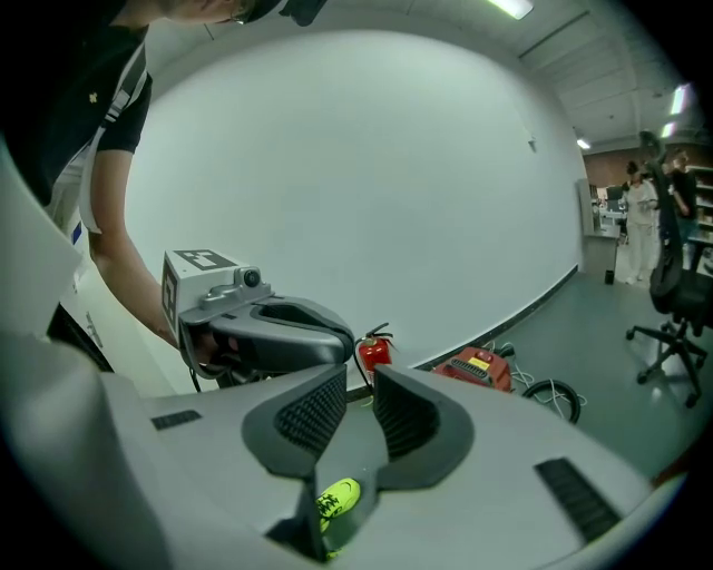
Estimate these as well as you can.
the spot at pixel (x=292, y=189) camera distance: 23.1 in
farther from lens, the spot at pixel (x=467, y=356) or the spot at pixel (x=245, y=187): The spot at pixel (x=245, y=187)
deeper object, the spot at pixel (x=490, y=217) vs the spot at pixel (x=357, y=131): The spot at pixel (x=490, y=217)
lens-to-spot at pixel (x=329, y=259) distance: 26.4 in
